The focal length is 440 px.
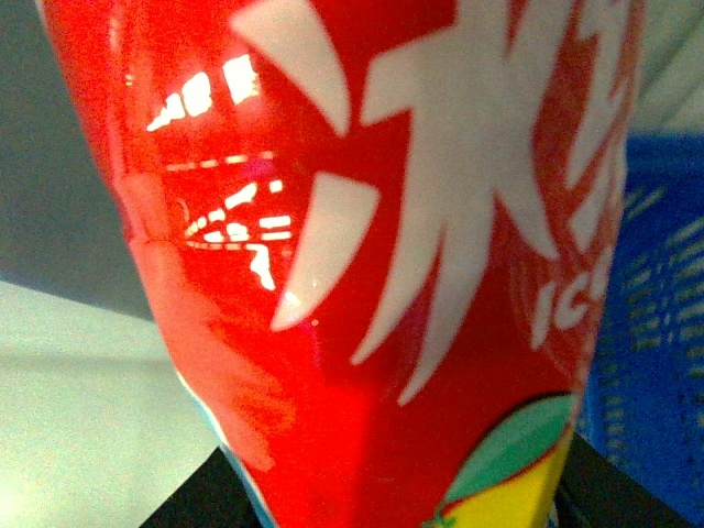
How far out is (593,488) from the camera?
0.224 feet

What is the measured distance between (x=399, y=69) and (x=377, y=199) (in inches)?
0.61

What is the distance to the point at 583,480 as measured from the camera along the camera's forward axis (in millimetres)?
70

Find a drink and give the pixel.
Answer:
(352, 253)

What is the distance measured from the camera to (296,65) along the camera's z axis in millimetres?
50

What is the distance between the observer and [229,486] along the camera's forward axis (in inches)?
2.79

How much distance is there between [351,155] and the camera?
0.054m

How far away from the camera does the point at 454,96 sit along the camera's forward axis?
54 millimetres

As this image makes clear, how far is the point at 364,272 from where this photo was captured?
0.189ft

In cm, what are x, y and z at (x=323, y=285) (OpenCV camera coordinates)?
(-0.4, 0.2, 5.8)

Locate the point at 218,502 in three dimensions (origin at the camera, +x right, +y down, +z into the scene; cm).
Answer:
(-2.1, 3.6, 6.8)

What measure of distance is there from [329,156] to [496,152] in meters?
0.023

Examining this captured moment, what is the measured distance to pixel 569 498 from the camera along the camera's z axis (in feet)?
0.222
